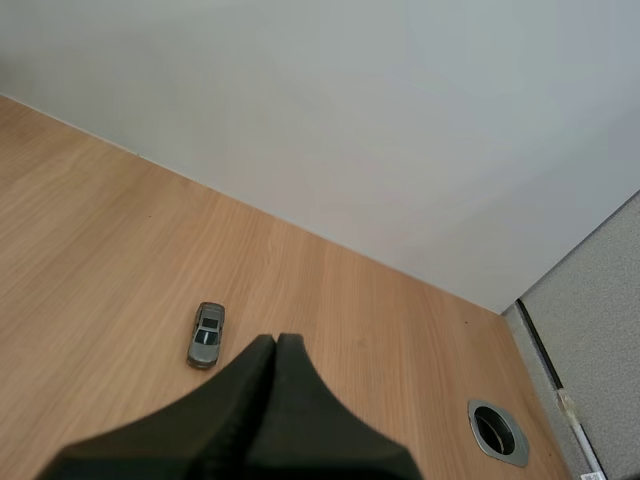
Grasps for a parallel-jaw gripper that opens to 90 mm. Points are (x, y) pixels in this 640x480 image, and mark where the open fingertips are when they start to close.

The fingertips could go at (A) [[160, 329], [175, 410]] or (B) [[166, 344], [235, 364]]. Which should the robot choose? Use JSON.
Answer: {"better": "B", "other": "misses"}

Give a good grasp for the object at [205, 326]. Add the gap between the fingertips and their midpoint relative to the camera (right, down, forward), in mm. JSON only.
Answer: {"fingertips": [[179, 331], [230, 342]], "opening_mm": 48, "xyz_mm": [-109, 87, 361]}

